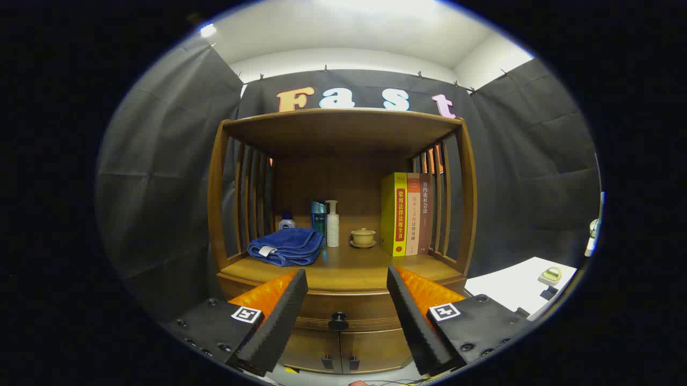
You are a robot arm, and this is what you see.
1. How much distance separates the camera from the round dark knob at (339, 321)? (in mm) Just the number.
278
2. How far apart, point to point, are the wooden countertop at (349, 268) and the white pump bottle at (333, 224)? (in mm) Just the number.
233
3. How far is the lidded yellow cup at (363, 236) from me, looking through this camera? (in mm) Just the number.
582
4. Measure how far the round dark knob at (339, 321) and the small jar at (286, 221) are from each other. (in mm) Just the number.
450
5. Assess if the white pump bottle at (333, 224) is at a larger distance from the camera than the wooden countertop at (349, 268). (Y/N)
Y
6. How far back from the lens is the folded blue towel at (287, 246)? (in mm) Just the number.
425
